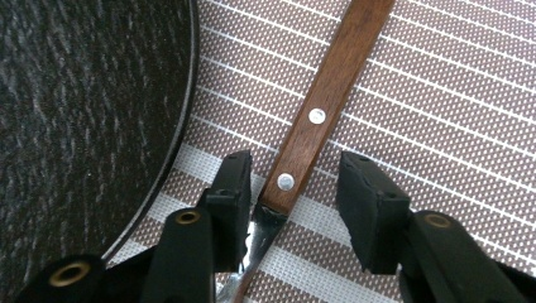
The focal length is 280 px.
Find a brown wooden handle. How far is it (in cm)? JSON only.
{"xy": [367, 11], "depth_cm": 10.8}
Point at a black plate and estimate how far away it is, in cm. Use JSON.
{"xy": [99, 56], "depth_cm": 11.1}
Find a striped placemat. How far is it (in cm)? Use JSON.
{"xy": [438, 118], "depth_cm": 11.3}
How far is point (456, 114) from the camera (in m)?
0.113
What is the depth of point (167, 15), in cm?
10.6
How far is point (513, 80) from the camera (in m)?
0.113
